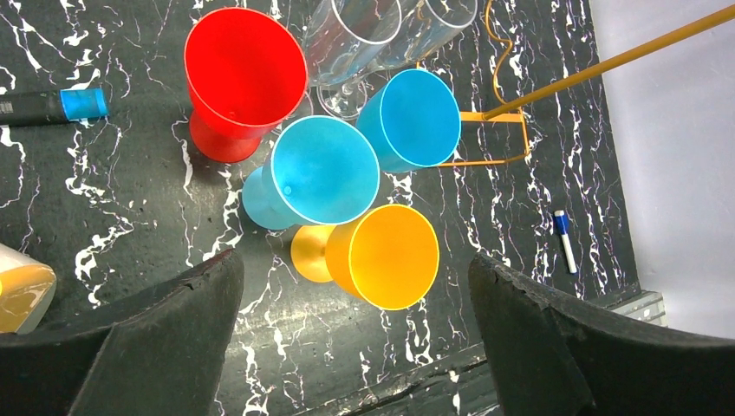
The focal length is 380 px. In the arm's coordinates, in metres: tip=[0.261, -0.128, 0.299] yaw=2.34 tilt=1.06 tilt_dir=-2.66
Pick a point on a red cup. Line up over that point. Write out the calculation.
Red cup: at (243, 55)
Where the gripper would land: (239, 254)
Error right in the image ≈ -0.022 m
Error up in the image ≈ 0.158 m
Image right, in the arm's axes = (cos(yaw), sin(yaw)) = (cos(2.34), sin(2.34)) = (-0.696, 0.718)
Image up, in the arm's axes = (-sin(yaw), cos(yaw)) = (-0.718, -0.696)
Move = error right * image right + error up * image up = -0.022 * (-0.696, 0.718) + 0.158 * (-0.718, -0.696) = (-0.098, -0.126) m
New position = tip + move = (0.261, -0.128) + (-0.098, -0.126) = (0.163, -0.254) m
Length of the move = sqrt((-0.098)^2 + (-0.126)^2) = 0.160 m
Already lined up (within 0.02 m)? 0.160 >= 0.02, so no
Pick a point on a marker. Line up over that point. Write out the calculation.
Marker: at (49, 107)
Where the gripper would land: (239, 254)
Error right in the image ≈ -0.170 m
Error up in the image ≈ 0.128 m
Image right, in the arm's axes = (cos(yaw), sin(yaw)) = (cos(2.34), sin(2.34)) = (-0.696, 0.718)
Image up, in the arm's axes = (-sin(yaw), cos(yaw)) = (-0.718, -0.696)
Move = error right * image right + error up * image up = -0.170 * (-0.696, 0.718) + 0.128 * (-0.718, -0.696) = (0.026, -0.211) m
New position = tip + move = (0.261, -0.128) + (0.026, -0.211) = (0.287, -0.339) m
Length of the move = sqrt(0.026^2 + (-0.211)^2) = 0.213 m
Already lined up (within 0.02 m)? 0.213 >= 0.02, so no
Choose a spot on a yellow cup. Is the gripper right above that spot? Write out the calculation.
Yellow cup: at (374, 253)
Where the gripper would land: (239, 254)
Error right in the image ≈ 0.110 m
Error up in the image ≈ 0.001 m
Image right, in the arm's axes = (cos(yaw), sin(yaw)) = (cos(2.34), sin(2.34)) = (-0.696, 0.718)
Image up, in the arm's axes = (-sin(yaw), cos(yaw)) = (-0.718, -0.696)
Move = error right * image right + error up * image up = 0.110 * (-0.696, 0.718) + 0.001 * (-0.718, -0.696) = (-0.077, 0.078) m
New position = tip + move = (0.261, -0.128) + (-0.077, 0.078) = (0.184, -0.050) m
Length of the move = sqrt((-0.077)^2 + 0.078^2) = 0.110 m
Lined up (within 0.02 m)? 0.110 >= 0.02, so no
